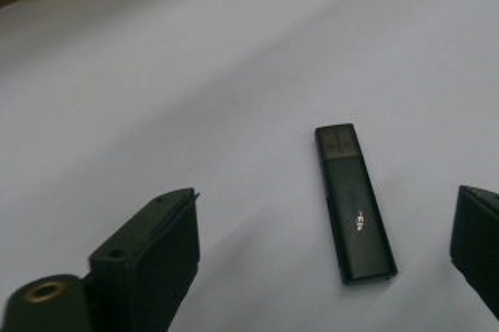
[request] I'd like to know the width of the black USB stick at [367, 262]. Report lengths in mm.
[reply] I'd estimate 17 mm.
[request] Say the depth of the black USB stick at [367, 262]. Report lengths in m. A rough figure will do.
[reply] I'd say 0.11 m.
